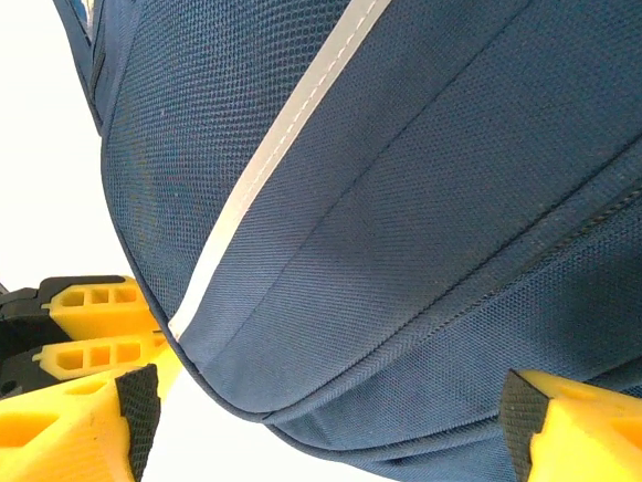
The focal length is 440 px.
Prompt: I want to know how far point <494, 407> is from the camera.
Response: 12 cm from the camera.

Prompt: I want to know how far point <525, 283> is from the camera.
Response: 10 cm from the camera.

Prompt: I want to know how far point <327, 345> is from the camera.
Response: 13 cm from the camera.

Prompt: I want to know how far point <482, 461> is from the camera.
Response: 15 cm from the camera.

